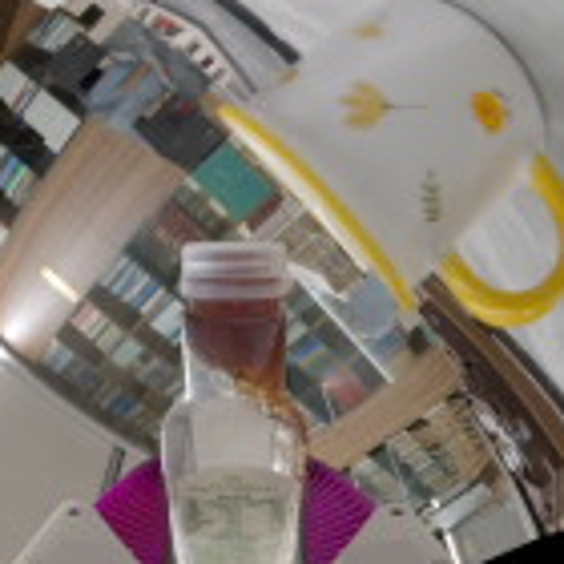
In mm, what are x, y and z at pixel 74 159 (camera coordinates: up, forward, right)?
(830, 1876, -1286)

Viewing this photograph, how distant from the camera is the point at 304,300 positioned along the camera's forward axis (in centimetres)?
247.9

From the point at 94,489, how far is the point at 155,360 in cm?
127.6

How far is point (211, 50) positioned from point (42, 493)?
2886 mm

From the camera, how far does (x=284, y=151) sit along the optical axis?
77mm

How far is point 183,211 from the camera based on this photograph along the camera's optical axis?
213.6 centimetres

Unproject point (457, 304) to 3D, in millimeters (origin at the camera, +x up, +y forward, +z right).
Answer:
(-26, 467, 257)

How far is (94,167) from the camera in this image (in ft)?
6.308

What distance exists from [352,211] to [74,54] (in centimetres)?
60.2

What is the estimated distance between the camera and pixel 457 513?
4760 millimetres

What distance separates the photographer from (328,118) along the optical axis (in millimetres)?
77

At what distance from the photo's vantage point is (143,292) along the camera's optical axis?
2296 mm

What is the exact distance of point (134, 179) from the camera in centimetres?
200.0

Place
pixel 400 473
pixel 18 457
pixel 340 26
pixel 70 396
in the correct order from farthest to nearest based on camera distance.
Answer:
pixel 400 473 > pixel 70 396 > pixel 18 457 > pixel 340 26

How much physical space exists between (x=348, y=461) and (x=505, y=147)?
371.9cm

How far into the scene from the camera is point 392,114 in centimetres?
7.5

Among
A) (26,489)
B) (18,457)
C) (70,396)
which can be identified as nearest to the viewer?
(26,489)

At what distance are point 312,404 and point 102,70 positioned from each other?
284.4cm

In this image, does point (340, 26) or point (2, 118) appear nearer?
point (340, 26)

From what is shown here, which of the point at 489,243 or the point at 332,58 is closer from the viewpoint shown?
the point at 332,58

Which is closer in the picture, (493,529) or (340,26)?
(340,26)

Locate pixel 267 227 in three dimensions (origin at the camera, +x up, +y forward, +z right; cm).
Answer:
(12.5, 80.1, -3.0)

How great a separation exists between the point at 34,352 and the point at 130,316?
1.022 meters
